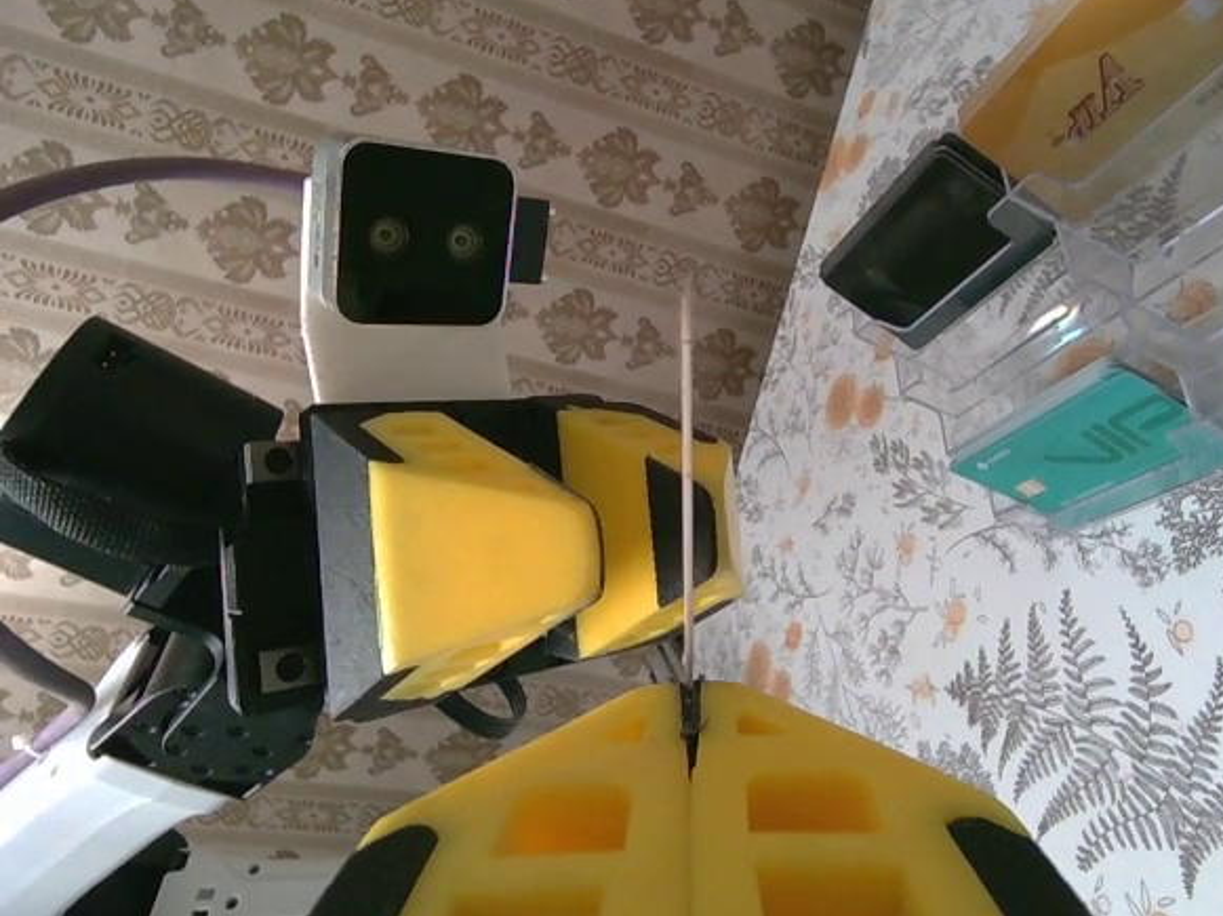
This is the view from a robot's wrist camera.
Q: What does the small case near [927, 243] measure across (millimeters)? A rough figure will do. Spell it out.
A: Fifty-eight millimetres.
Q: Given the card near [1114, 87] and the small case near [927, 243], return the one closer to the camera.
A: The card.
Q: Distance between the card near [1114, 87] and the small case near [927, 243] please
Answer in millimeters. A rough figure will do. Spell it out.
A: Eighty-six millimetres.
